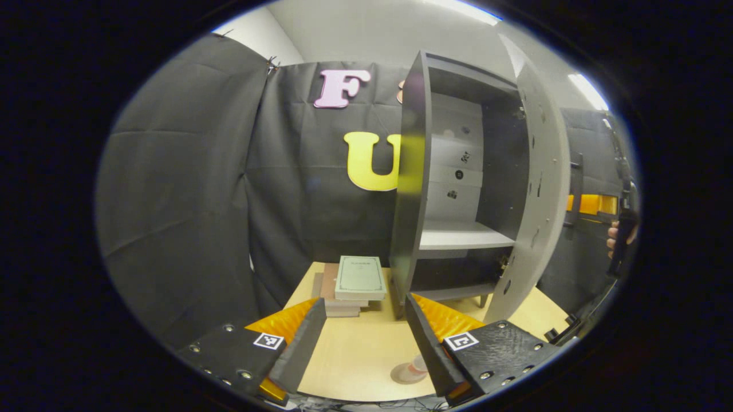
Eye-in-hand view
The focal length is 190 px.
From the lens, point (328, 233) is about 36 inches away.
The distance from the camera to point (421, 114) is 16 inches.
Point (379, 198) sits 35 inches from the camera.
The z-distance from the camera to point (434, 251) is 29 inches.
